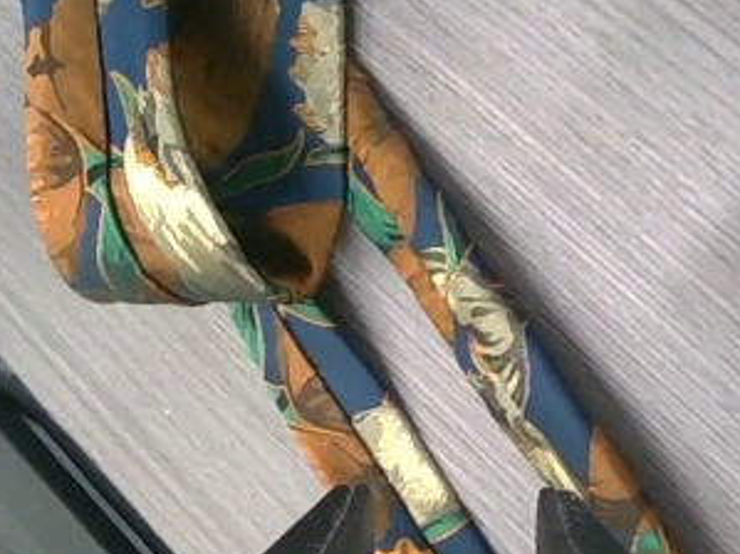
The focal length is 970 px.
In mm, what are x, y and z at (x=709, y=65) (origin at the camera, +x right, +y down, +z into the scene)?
(69, -43, 195)

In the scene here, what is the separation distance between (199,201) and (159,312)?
0.348ft

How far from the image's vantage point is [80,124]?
0.259m

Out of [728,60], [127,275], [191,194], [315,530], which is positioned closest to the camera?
[315,530]

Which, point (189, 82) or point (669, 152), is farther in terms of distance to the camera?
point (189, 82)

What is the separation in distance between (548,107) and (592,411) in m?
0.074

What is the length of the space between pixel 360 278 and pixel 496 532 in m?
0.081

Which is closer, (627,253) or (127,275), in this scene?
(627,253)

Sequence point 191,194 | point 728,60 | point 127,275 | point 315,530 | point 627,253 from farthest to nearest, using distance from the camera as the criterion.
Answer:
1. point 127,275
2. point 191,194
3. point 627,253
4. point 728,60
5. point 315,530

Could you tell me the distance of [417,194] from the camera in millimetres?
241

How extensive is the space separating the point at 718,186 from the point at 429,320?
8.7 centimetres

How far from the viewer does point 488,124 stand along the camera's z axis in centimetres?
23.3

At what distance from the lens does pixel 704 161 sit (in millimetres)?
201

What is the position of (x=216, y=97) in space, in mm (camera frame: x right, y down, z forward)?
(-39, -46, 266)

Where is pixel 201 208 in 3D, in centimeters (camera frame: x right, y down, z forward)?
(-3.9, -1.5, 23.9)

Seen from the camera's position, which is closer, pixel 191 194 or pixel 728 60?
pixel 728 60

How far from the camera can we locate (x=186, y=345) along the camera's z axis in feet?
1.085

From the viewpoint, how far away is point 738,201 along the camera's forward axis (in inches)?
7.80

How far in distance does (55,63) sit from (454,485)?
154mm

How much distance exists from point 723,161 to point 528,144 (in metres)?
0.047

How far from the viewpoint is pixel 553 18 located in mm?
215

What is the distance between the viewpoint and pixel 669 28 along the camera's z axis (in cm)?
19.9

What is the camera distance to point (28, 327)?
15.38 inches
